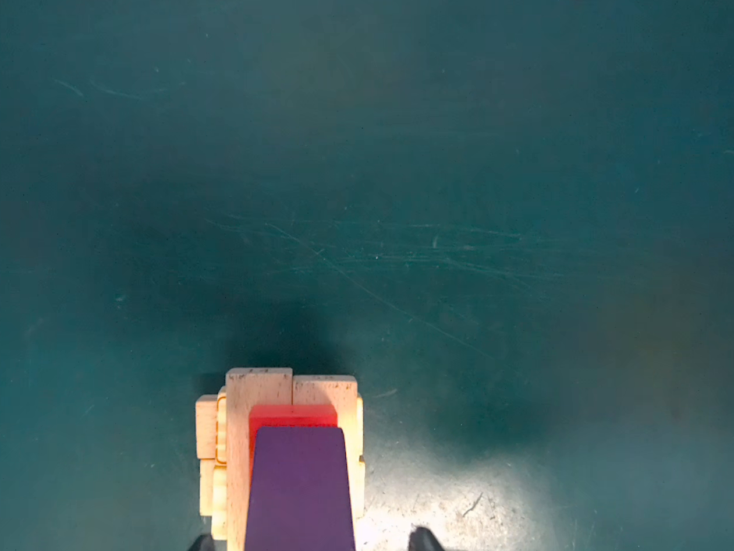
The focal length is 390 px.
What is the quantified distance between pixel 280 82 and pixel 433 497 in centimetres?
19.7

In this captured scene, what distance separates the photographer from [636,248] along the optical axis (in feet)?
0.695

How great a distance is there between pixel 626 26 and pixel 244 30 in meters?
0.177

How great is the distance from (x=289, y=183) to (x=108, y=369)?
11.7cm

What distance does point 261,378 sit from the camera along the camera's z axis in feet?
0.457

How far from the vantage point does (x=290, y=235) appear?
0.600 feet

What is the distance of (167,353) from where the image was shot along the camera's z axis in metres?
0.170

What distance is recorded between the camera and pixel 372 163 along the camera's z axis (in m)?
0.191

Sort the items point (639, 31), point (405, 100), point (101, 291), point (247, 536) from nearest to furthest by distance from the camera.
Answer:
point (247, 536) → point (101, 291) → point (405, 100) → point (639, 31)

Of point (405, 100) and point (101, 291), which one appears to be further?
point (405, 100)

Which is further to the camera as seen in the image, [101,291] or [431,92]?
[431,92]

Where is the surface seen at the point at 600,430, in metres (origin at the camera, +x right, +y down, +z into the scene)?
(0.113, 0.072, 0.205)

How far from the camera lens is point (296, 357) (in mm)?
180

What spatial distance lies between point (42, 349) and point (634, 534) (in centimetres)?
30.1

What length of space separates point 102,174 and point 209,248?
58mm

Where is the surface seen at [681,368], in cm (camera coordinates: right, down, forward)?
(15.2, 4.4, 21.3)

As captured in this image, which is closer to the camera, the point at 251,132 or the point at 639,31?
the point at 251,132

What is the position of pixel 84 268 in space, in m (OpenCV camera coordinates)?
(-0.131, -0.004, 0.165)

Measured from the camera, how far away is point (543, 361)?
0.201m

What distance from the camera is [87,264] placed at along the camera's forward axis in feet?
0.543

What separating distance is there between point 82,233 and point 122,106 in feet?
0.188

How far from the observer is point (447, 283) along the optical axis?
0.195 m

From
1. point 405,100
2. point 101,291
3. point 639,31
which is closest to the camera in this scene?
point 101,291
